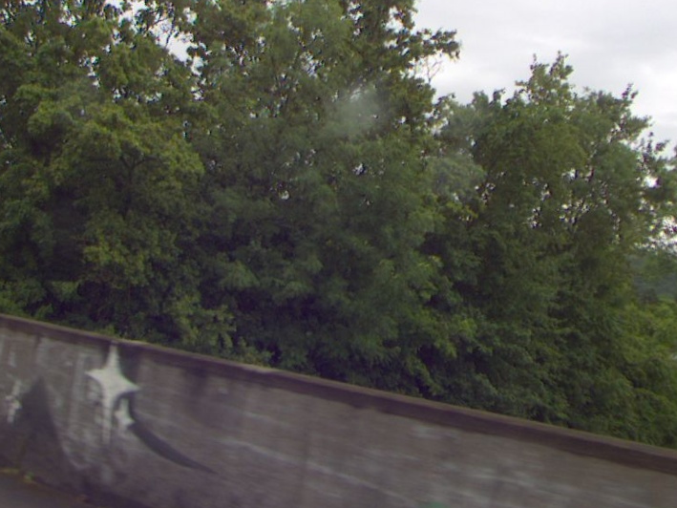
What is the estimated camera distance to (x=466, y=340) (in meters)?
26.0

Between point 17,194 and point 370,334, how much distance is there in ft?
28.2

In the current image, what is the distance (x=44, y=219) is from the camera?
61.7 ft

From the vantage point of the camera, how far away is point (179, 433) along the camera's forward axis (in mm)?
5353

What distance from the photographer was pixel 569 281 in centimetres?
3304

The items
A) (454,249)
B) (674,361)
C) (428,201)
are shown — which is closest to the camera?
(428,201)

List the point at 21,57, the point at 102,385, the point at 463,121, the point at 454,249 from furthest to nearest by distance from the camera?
the point at 463,121
the point at 454,249
the point at 21,57
the point at 102,385

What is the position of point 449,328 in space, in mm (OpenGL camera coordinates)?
(2603, -1712, -22726)

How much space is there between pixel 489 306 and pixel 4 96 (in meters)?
15.0

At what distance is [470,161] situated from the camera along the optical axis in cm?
2592

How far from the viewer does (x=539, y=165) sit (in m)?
28.2

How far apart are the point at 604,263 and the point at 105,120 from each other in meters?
25.3

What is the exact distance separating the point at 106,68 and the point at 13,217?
3.71 meters

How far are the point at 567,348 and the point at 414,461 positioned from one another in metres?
30.1

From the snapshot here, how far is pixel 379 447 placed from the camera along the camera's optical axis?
4559 mm

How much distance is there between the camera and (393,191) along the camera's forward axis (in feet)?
70.8

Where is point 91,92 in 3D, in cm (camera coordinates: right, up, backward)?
(-503, 315, -1887)

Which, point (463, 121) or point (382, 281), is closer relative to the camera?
point (382, 281)

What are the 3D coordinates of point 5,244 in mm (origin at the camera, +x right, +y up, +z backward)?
(-7191, 183, -19790)

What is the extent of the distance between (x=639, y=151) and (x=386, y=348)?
59.3ft

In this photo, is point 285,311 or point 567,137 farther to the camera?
point 567,137

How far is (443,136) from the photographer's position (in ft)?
95.6

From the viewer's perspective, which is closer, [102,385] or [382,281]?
[102,385]
